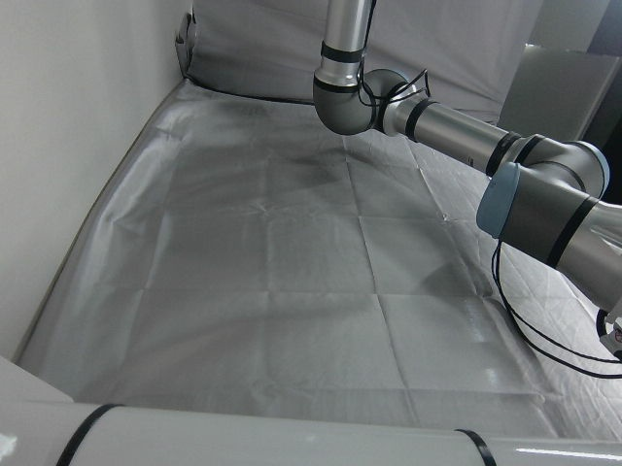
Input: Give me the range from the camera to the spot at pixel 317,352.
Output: Around 624 millimeters.
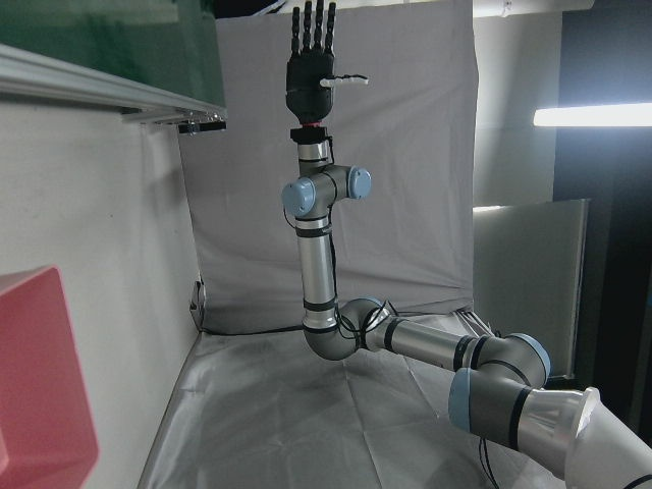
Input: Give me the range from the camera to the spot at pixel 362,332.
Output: Around 1187 millimeters.
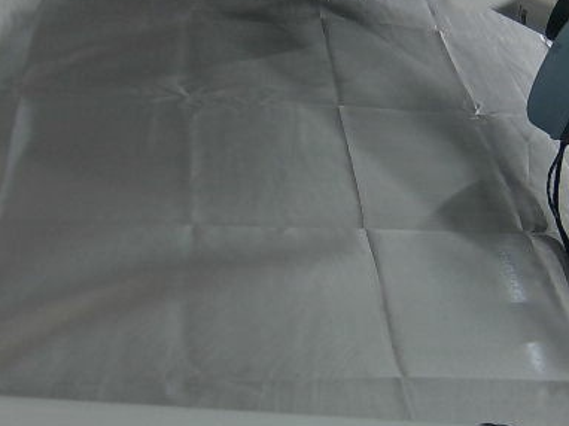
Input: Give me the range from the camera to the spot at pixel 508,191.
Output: Around 782 millimeters.
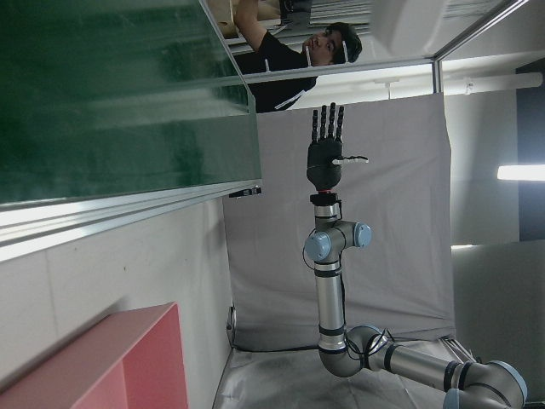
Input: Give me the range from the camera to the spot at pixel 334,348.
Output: Around 1189 millimeters.
